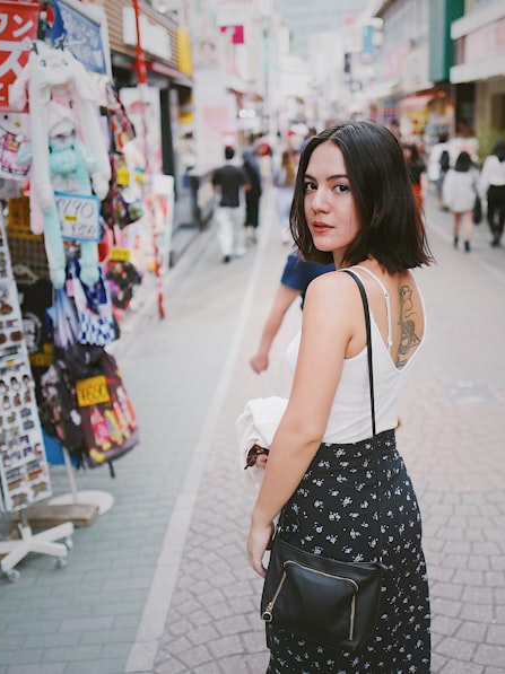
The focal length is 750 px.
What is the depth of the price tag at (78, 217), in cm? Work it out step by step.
Edge pixels: (78, 193), (78, 241)
Actual span ≈ 25.0 cm
Span in pixels = 241 − 193 = 48 px
Depth = focal length × actual span / span in pixels = 750 × 25.0 / 48 = 390.6 cm
